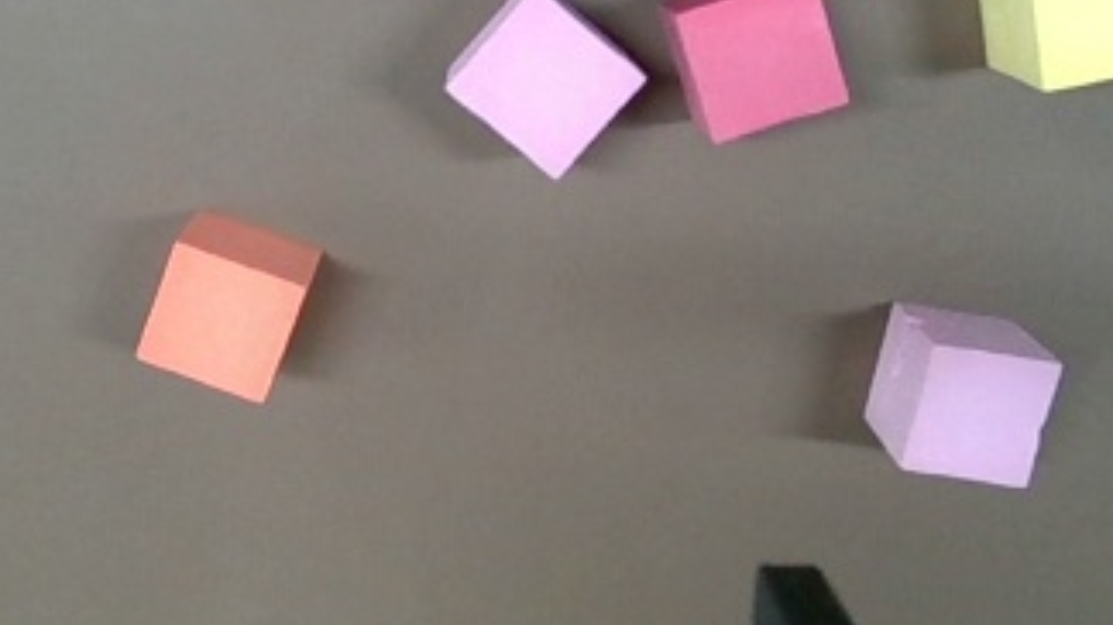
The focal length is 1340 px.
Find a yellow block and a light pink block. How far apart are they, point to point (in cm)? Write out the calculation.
Yellow block: pixel (1080, 5), depth ~ 55.6 cm
Light pink block: pixel (967, 382), depth ~ 59.5 cm
Gap in the image plane ~ 16.9 cm
Depth gap = 59.5 - 55.6 = 3.9 cm
Distance = sqrt(gap in the image plane**2 + depth gap**2) = sqrt(16.9**2 + 3.9**2) = 17.3 cm
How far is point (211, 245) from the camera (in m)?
0.610
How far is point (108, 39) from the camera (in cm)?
63.3
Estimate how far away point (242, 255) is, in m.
0.608
